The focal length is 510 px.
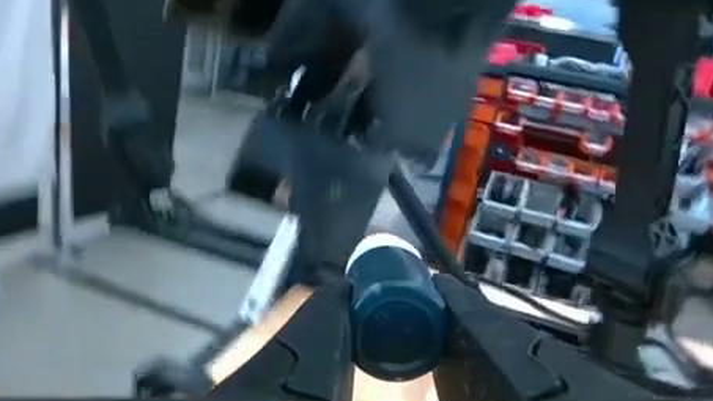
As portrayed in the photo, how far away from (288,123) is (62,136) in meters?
2.340

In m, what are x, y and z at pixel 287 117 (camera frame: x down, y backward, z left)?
(-0.033, -0.203, 0.028)

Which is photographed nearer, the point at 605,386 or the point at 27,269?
the point at 605,386

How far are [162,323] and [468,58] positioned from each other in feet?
6.133

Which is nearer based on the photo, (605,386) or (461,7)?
(605,386)

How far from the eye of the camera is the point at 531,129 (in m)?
2.124

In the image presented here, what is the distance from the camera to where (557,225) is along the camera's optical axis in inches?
80.89

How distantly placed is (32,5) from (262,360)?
233.1cm

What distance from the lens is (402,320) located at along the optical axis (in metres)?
0.088

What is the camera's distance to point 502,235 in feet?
6.962

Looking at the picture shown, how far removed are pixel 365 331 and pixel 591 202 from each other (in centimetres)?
213.2

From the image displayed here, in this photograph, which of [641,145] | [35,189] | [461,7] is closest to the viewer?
[461,7]

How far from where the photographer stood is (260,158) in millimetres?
206

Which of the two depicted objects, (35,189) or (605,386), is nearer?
(605,386)

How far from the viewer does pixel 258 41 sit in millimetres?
203

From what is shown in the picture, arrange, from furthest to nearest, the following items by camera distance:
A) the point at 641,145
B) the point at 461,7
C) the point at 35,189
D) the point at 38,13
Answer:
the point at 35,189, the point at 38,13, the point at 641,145, the point at 461,7

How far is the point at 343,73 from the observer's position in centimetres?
19.7

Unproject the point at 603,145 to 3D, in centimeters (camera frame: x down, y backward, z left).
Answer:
(-21.2, -198.3, -94.9)

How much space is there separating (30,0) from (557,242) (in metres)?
2.261

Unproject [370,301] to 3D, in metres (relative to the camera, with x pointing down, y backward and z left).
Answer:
(0.017, -0.088, -0.002)

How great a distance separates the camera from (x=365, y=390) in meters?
0.435

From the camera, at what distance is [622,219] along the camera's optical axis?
1.688 feet

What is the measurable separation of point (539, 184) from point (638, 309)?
160.4cm
